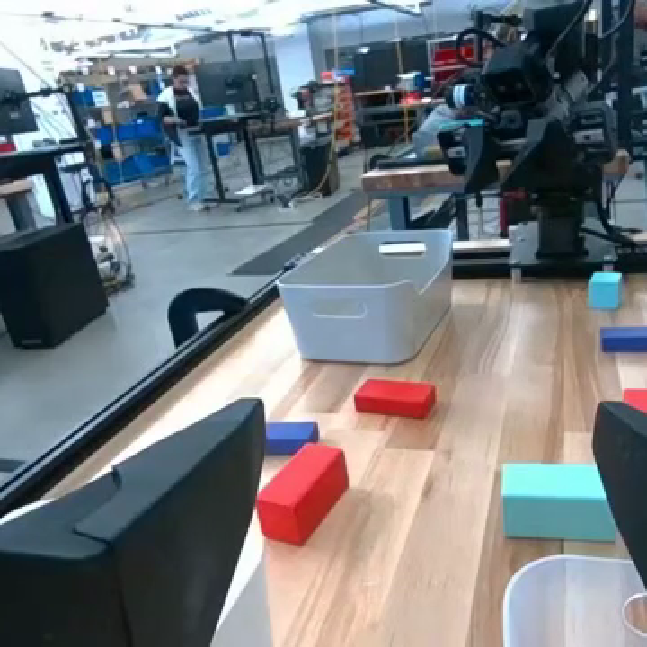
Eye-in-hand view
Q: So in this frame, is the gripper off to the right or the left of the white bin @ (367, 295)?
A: Right.
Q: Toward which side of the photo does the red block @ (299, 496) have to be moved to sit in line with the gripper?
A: Right.
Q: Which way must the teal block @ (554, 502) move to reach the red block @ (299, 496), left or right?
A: Left.
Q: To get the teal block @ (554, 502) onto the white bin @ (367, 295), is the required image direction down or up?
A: Up.
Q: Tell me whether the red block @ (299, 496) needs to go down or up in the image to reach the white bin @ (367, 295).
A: Up.
